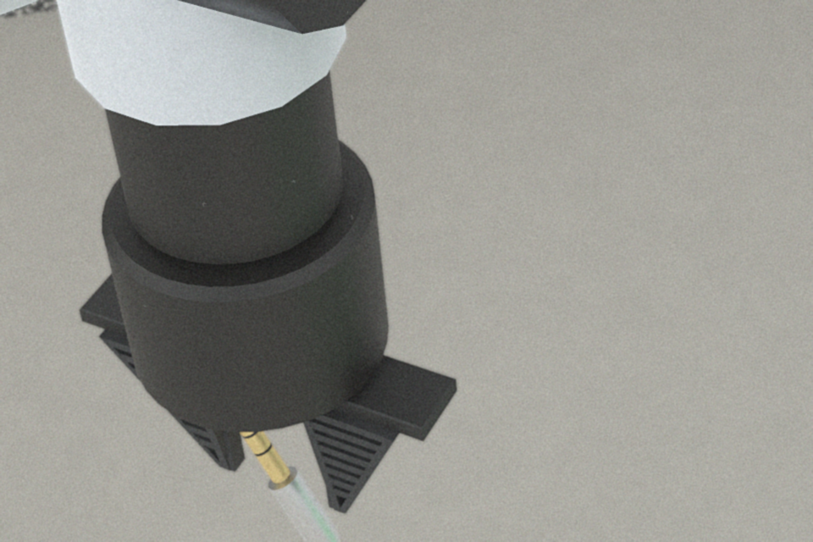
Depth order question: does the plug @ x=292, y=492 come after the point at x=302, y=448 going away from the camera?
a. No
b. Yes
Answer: a. No
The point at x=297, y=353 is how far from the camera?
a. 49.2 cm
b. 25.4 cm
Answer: a. 49.2 cm
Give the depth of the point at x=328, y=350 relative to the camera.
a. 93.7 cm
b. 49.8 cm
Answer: b. 49.8 cm
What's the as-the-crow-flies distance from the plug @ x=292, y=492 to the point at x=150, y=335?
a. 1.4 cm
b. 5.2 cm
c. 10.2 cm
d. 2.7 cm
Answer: c. 10.2 cm
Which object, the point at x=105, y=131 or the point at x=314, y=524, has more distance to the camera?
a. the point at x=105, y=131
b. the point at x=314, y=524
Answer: a. the point at x=105, y=131
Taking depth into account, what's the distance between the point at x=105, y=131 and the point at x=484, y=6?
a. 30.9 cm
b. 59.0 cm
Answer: b. 59.0 cm
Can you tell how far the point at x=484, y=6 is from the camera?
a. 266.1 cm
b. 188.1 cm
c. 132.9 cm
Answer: a. 266.1 cm
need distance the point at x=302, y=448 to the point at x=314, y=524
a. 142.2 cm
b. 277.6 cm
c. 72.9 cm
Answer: a. 142.2 cm
